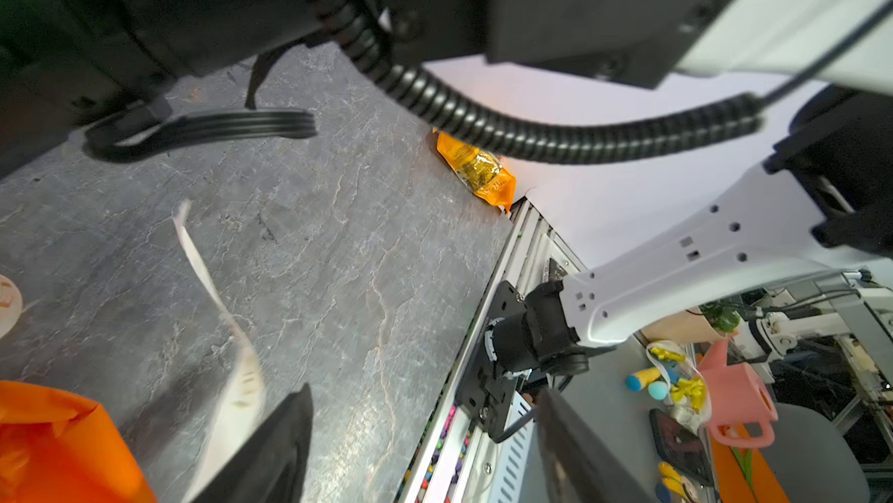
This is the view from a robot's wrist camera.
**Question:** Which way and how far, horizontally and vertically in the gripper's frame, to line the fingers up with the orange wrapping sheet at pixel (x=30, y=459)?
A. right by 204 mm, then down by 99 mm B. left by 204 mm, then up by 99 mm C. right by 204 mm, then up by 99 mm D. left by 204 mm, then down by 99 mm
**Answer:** D.

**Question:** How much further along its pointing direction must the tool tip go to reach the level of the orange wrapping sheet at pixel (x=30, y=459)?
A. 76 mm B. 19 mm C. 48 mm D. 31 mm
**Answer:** C.

